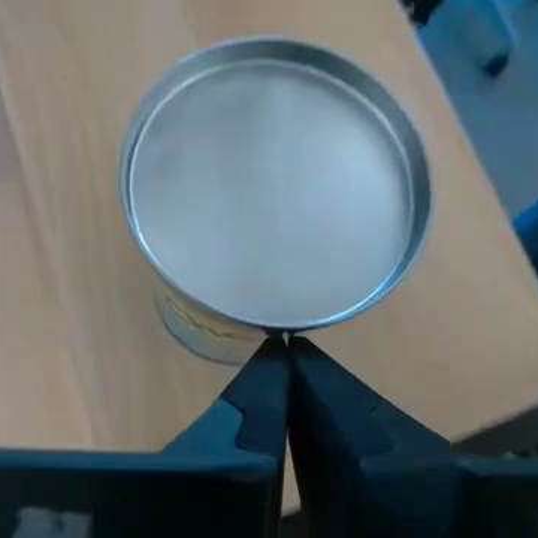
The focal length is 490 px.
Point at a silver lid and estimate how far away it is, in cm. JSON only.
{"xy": [272, 166], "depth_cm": 11.5}
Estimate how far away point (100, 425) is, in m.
0.177
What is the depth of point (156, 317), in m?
0.190
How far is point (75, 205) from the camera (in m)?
0.199
